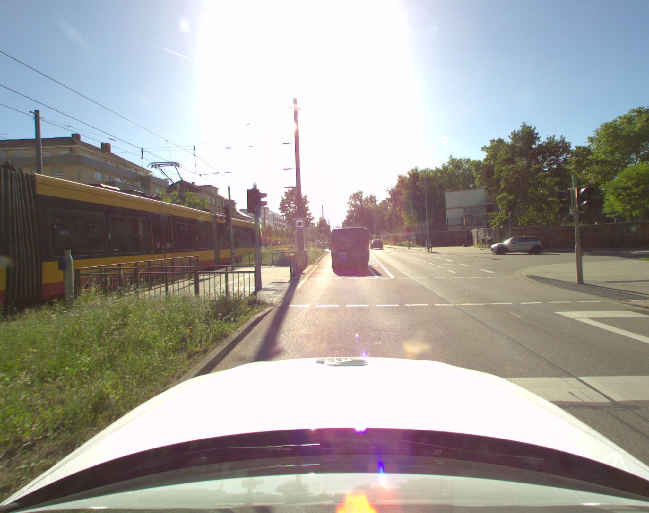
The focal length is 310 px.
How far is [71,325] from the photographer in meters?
4.89

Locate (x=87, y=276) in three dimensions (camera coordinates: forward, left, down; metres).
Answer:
(8.46, 6.16, 0.50)

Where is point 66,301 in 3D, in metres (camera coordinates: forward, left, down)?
(7.14, 5.62, 0.95)

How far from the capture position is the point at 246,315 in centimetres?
628

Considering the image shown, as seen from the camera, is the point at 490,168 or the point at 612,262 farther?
the point at 490,168

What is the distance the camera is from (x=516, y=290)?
8.94m

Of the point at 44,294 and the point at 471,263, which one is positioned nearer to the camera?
the point at 44,294

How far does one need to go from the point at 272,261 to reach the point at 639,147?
55.0m

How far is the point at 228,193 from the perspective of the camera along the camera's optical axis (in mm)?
16970

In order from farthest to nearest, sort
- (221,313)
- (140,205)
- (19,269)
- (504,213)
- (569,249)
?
(504,213) > (569,249) > (140,205) > (19,269) > (221,313)

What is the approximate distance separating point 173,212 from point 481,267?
14.7 meters

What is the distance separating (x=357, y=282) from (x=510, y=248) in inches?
758

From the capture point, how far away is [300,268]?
15593mm

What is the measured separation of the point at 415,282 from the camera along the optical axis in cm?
1096

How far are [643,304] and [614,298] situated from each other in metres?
0.93

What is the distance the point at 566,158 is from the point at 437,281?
166ft

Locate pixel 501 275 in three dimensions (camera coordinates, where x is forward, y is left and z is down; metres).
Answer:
(12.36, -7.21, 0.77)

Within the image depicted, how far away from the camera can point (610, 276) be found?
1049cm

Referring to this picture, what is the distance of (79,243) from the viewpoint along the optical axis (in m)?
9.75

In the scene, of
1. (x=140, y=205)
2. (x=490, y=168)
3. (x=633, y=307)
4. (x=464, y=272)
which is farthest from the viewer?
(x=490, y=168)

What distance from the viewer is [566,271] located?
1248cm

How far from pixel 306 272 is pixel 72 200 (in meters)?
8.93

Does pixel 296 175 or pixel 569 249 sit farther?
pixel 569 249
